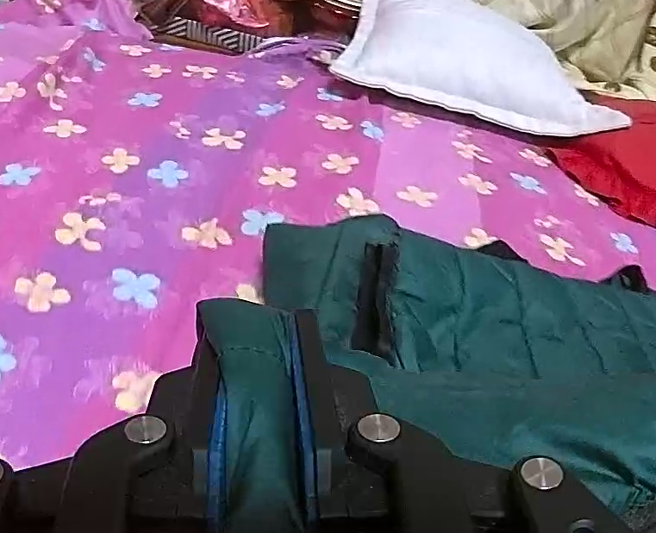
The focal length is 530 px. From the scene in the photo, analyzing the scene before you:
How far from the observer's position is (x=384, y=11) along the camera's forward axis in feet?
2.459

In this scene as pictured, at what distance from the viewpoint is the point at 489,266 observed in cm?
34.9

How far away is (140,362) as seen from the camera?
0.329 metres

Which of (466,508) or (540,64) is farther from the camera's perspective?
(540,64)

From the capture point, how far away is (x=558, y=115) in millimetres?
667

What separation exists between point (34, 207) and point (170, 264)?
14.0cm

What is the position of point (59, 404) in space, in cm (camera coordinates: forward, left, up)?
(29.1, 16.2, -9.0)

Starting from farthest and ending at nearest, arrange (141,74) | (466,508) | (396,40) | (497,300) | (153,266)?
(396,40) > (141,74) > (153,266) > (497,300) > (466,508)

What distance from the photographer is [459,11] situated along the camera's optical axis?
29.79 inches

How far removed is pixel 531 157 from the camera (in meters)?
0.659

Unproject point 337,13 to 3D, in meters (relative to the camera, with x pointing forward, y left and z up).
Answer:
(0.831, -0.024, 0.427)

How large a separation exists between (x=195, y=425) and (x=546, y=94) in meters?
0.726

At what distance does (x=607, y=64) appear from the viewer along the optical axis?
36.40 inches

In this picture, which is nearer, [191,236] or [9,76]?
[191,236]

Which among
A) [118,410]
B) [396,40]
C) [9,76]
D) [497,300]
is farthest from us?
[396,40]

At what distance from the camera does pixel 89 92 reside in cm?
56.4

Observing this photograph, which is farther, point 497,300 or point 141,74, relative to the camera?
point 141,74

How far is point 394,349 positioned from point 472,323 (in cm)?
5.8

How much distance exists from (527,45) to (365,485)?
2.686ft

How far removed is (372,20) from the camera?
74.2 cm

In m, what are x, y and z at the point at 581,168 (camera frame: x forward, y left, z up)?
(0.637, -0.338, 0.117)

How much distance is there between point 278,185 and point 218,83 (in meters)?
0.227

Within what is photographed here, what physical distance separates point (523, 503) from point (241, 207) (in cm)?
41.8
